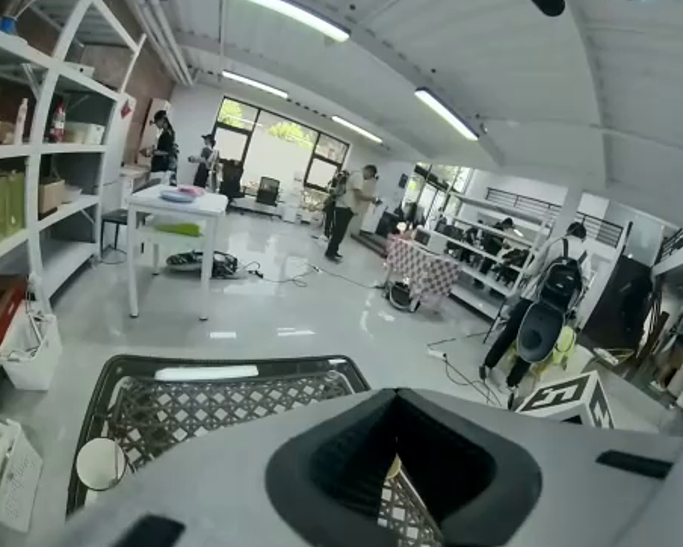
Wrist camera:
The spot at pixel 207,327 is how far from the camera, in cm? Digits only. 156.3
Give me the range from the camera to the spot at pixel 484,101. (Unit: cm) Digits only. 212.1
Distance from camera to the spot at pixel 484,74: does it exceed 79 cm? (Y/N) Y.
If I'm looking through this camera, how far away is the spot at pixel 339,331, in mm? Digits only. 1977
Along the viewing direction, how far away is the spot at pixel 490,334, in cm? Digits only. 258.2
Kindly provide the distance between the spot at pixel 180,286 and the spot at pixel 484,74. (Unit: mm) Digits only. 3653
